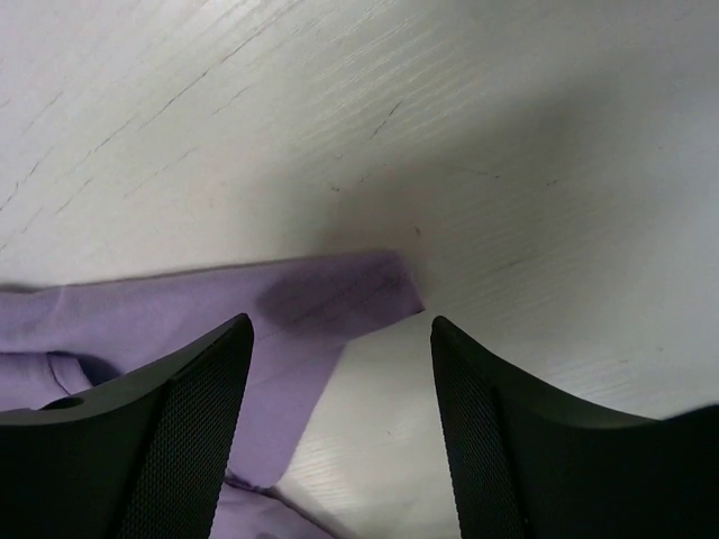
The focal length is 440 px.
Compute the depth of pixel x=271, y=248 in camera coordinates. In camera coordinates, pixel x=271, y=248 has a depth of 14.9 centimetres.
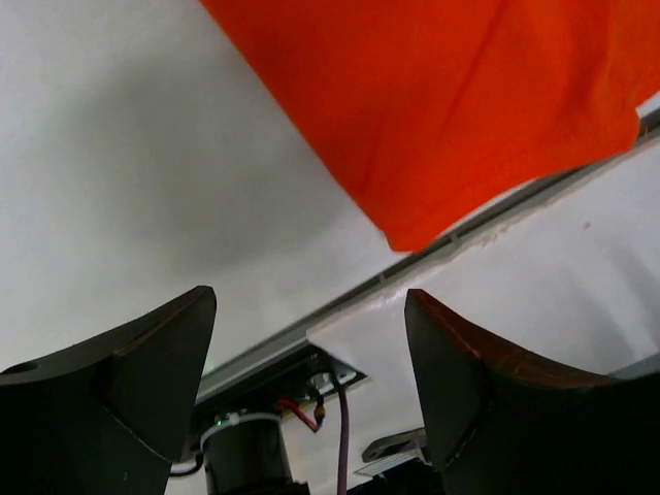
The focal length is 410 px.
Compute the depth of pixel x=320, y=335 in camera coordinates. In camera coordinates, pixel x=320, y=335 has a depth of 27.1 centimetres.
